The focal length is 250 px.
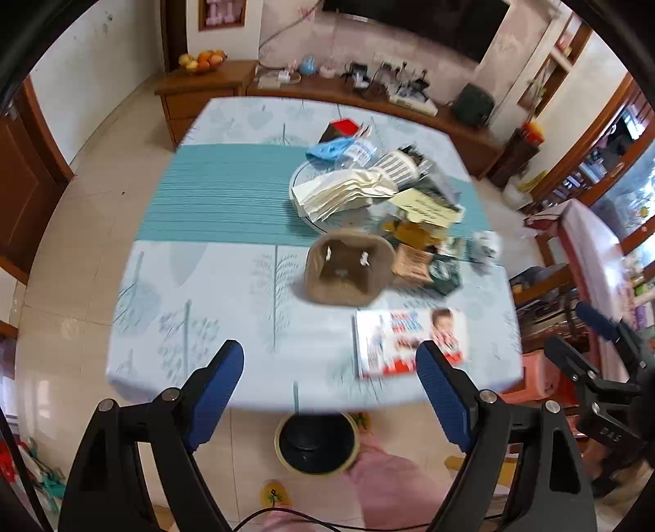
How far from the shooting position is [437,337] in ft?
1.087

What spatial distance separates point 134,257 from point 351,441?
0.725 metres

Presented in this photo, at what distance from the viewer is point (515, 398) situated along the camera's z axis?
83.0 cm

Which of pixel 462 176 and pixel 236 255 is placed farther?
pixel 462 176

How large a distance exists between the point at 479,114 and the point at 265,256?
184.0cm

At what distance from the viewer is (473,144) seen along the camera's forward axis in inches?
54.59

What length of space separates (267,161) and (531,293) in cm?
127.2

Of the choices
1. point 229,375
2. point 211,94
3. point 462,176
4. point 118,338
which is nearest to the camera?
point 229,375

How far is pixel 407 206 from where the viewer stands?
1.164 ft

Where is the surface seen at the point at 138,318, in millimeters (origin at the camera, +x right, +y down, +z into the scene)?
(-260, 58, 274)

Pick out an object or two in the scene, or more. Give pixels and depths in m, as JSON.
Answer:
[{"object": "brown pulp cup tray", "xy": [348, 274], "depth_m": 0.342}, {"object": "bin", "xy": [317, 443], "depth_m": 0.802}, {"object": "table", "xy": [204, 286], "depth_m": 0.313}]

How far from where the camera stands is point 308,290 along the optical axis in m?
0.321

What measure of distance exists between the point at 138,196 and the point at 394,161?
1.396 meters

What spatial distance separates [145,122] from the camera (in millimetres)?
1360

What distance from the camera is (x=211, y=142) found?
1.396 ft

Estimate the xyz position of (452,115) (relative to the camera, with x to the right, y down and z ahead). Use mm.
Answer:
(907, -1171, 1386)

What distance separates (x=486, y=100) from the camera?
1.152 meters

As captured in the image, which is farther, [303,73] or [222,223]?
[303,73]
